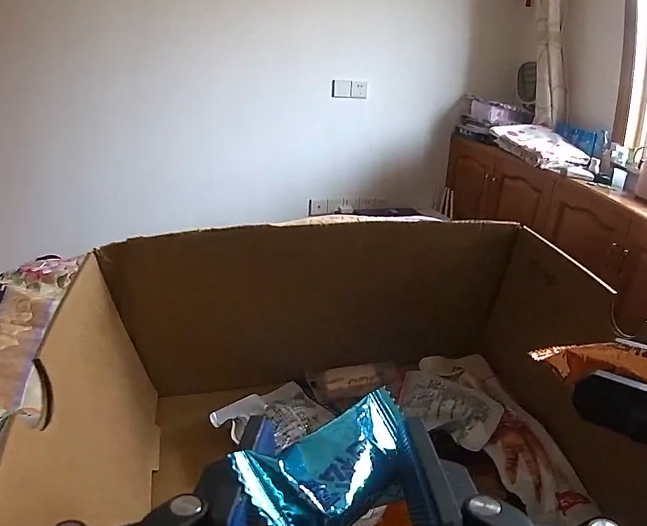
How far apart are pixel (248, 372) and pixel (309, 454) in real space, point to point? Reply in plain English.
I get 192 mm.
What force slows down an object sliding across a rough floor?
Friction
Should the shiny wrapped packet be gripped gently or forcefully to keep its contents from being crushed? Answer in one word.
Gently
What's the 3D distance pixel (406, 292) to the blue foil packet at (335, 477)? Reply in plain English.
Around 205 mm.
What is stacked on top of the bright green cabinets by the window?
The cabinets are brown rather than green, and they have a patterned cloth item and other clutter on top.
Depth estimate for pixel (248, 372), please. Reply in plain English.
It's about 284 mm away.
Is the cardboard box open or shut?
The cardboard box is open at the top.
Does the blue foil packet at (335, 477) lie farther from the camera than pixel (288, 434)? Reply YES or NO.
NO.
